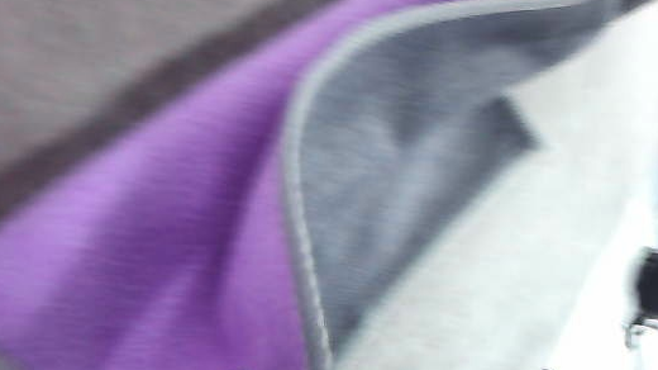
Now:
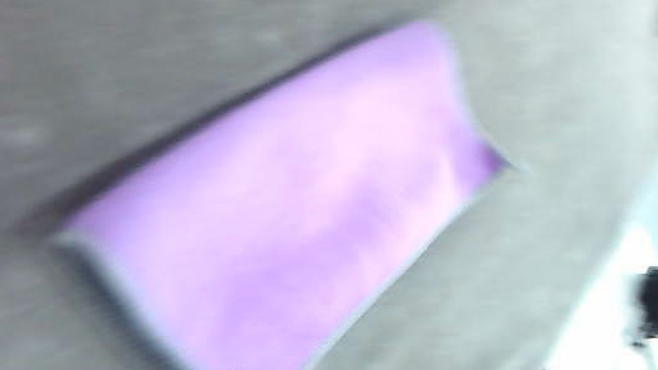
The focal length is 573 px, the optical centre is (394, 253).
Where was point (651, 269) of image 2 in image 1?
[649, 252]
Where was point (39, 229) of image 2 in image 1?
out of view
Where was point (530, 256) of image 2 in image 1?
[545, 252]
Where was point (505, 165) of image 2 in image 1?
[531, 141]
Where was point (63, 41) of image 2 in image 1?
out of view
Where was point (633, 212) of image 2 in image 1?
[638, 189]
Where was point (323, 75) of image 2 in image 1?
[336, 19]
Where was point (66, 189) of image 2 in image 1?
out of view
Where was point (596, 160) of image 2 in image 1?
[614, 130]
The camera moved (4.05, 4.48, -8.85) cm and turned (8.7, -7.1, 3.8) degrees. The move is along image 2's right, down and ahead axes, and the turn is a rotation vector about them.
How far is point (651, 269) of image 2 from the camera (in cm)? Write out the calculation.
Match in image 1: (649, 252)
Lens distortion: small
Without the rotation = (649, 252) rotated by (-8.7, 7.1, -3.8) degrees = (745, 322)
Shift in x = 745 - 651 = 94 px
Pixels from centre = 745 - 394 = 351 px
Depth = (focal length * move right - pixels from centre * move ahead) / shift = (573 * 4.05 - 351 * (-8.85)) / 94 = (2320.65 - (-3106.35)) / 94 = 5427 / 94 = 57.7 cm
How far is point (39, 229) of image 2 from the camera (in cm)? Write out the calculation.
Match in image 1: out of view, so can't triangulate
Depth: about 21.7 cm
